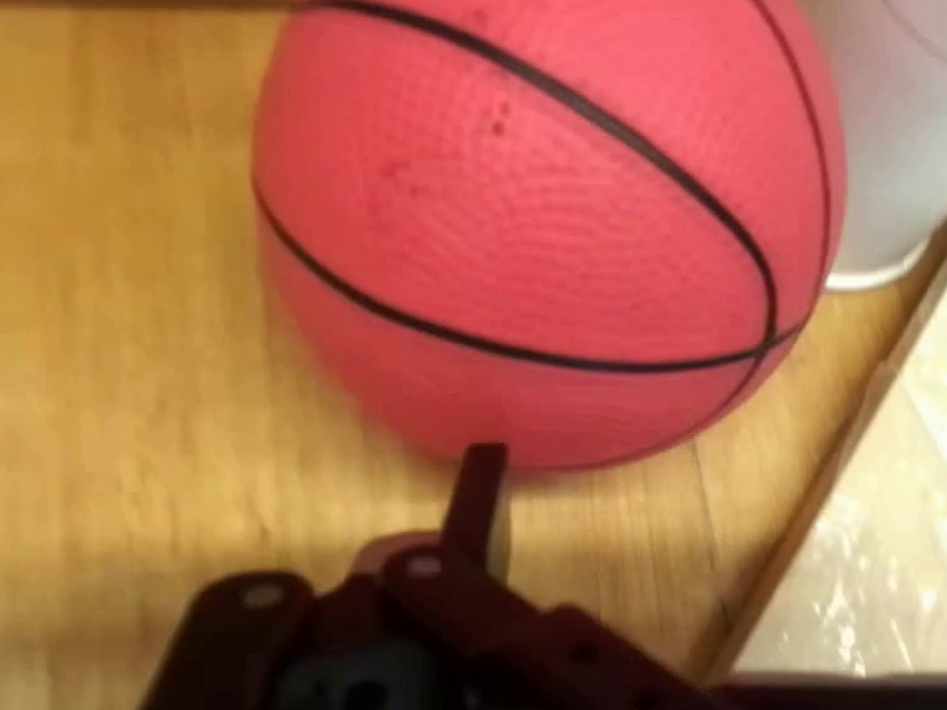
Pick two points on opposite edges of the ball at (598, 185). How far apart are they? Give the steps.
True size ~ 10.9 cm
Opposite edges: (254, 185), (844, 185)
Size in pixels = 844 - 254 = 590 px
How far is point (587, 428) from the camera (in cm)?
17.0
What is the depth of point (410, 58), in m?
0.142
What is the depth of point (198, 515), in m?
0.210
